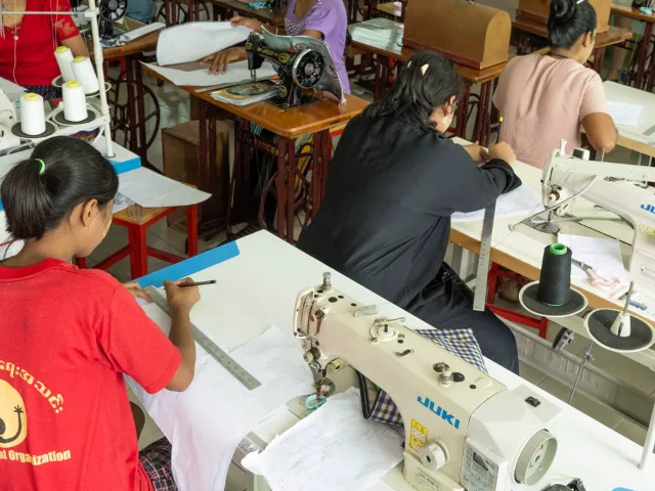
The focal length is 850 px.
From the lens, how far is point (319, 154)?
11.5 ft

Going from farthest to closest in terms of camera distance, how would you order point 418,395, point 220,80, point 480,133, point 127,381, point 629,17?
1. point 629,17
2. point 480,133
3. point 220,80
4. point 127,381
5. point 418,395

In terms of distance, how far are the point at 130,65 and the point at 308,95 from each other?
128 centimetres

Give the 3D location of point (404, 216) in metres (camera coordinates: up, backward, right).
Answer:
(0.08, -2.25, 0.21)

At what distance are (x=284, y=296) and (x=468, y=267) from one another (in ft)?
3.45

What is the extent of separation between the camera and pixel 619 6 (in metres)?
5.41

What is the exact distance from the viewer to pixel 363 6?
5.97 meters

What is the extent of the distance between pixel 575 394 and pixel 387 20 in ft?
8.92

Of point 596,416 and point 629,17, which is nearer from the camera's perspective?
point 596,416

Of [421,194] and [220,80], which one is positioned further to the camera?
[220,80]

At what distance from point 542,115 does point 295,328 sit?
155cm

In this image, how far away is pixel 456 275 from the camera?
281 centimetres

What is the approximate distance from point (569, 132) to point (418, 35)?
1605mm

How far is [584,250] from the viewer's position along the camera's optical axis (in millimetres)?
2385

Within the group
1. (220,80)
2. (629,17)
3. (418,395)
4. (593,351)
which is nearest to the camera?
(418,395)

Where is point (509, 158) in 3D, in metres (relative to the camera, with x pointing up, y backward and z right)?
(0.26, -2.50, 0.55)

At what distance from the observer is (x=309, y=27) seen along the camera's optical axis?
11.8ft

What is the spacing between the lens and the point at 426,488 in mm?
1529

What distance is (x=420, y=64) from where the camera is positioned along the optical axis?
225cm

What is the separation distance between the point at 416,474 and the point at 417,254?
0.90m

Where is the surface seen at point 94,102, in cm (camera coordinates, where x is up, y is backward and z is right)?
(49, -295, -79)

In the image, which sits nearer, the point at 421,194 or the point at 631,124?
the point at 421,194

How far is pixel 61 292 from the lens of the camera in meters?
1.54
